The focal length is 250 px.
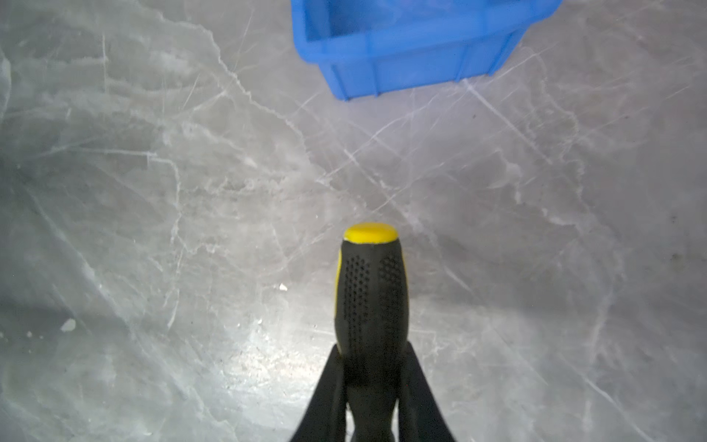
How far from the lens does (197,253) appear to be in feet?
0.61

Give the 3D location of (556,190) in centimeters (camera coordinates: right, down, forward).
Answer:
(12.3, -1.4, 16.0)

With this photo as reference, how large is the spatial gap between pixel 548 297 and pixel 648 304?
56mm

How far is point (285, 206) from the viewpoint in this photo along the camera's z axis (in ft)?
0.59

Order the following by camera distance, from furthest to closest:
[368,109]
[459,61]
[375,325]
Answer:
[368,109], [459,61], [375,325]

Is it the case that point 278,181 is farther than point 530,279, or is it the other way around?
point 278,181

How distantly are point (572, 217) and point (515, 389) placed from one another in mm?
107

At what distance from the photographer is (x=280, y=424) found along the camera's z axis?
6.57 inches

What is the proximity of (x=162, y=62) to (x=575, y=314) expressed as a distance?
349 millimetres

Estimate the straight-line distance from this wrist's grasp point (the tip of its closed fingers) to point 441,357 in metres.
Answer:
0.09

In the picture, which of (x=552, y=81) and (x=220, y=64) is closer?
(x=552, y=81)

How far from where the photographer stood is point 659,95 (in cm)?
15.7

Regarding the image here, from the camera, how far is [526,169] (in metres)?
0.16

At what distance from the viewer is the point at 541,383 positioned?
15.1cm

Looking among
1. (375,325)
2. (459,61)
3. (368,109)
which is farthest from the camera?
(368,109)

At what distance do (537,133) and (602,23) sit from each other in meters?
0.08

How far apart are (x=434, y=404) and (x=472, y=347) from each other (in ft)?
0.36

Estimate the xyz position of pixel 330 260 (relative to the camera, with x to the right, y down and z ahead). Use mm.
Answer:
(-24, 31, 173)

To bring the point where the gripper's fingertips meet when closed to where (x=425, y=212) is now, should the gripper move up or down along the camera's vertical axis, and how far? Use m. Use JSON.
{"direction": "up", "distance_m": 0.051}

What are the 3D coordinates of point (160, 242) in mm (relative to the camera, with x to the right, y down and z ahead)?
(-158, 21, 190)

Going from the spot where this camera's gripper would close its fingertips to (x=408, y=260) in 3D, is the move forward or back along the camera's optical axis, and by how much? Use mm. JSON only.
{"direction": "forward", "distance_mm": 73}

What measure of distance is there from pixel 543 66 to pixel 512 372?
188 mm

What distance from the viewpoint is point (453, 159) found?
6.66 inches

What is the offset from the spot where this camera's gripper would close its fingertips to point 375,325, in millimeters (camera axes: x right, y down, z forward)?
(4, -19, -21)

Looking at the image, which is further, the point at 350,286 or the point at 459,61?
the point at 459,61

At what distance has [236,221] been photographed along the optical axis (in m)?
0.18

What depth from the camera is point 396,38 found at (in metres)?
0.12
